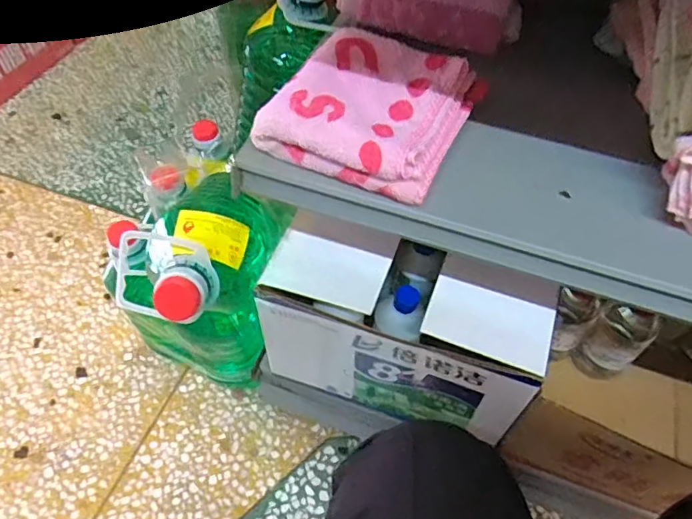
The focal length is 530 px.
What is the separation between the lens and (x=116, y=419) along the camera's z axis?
2.845 feet

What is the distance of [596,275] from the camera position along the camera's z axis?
1.409ft

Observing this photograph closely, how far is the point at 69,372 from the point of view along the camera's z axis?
917 millimetres

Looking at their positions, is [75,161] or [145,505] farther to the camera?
[75,161]

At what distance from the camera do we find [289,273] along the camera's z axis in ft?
1.927

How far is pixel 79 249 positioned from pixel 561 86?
3.045 feet

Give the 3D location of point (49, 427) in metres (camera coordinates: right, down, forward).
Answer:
(-0.482, 0.272, 0.861)

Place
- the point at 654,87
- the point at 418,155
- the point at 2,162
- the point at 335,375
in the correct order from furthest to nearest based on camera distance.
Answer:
the point at 2,162 > the point at 335,375 > the point at 654,87 > the point at 418,155

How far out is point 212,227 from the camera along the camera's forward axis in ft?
1.778

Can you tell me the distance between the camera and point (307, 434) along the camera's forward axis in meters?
0.863

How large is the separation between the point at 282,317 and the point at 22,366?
0.601m

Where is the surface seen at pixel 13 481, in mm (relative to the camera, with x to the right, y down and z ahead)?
(-508, 339, 811)

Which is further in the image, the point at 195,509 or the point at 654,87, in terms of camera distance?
the point at 195,509

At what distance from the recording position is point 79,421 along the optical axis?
0.864 meters

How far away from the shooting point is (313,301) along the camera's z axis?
57.3 centimetres

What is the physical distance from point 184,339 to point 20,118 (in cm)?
90.2

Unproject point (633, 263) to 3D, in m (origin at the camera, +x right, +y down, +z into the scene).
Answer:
(0.253, 0.004, 0.468)

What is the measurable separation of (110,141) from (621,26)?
3.635 ft

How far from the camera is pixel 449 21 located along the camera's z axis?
0.549 metres

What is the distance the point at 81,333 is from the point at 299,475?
475 mm

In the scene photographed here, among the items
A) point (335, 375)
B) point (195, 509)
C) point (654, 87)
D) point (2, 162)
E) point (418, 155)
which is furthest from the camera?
point (2, 162)

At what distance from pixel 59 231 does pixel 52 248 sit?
0.151ft

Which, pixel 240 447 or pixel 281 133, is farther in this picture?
pixel 240 447
